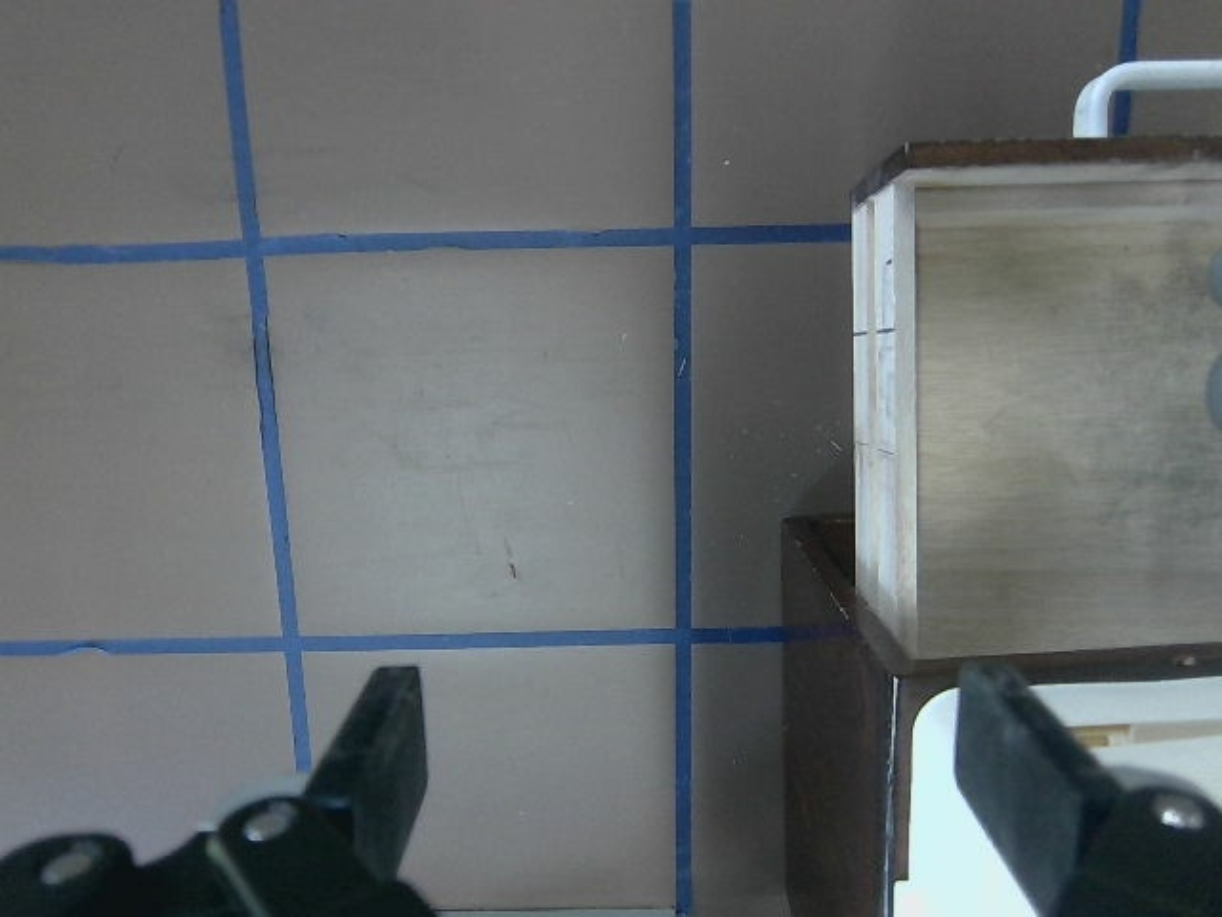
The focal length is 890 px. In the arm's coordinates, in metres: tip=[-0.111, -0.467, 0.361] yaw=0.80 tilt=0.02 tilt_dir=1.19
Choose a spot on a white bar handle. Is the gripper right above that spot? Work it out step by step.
White bar handle: pixel (1142, 75)
Going straight down, the gripper lands at: (647, 401)
Offset right in the picture ~ 0.191 m
Offset up in the picture ~ 0.144 m
Picture right, in the arm's axes = (cos(yaw), sin(yaw)) = (cos(0.80), sin(0.80)) = (0.697, 0.717)
Picture up, in the arm's axes = (-sin(yaw), cos(yaw)) = (-0.717, 0.697)
Move = offset right * picture right + offset up * picture up = 0.191 * (0.697, 0.717) + 0.144 * (-0.717, 0.697) = (0.030, 0.237) m
New position = tip + move = (-0.111, -0.467) + (0.030, 0.237) = (-0.081, -0.230) m
Length of the move = sqrt(0.030**2 + 0.237**2) = 0.239 m
Lined up (within 0.02 m)? 0.239 >= 0.02, so no
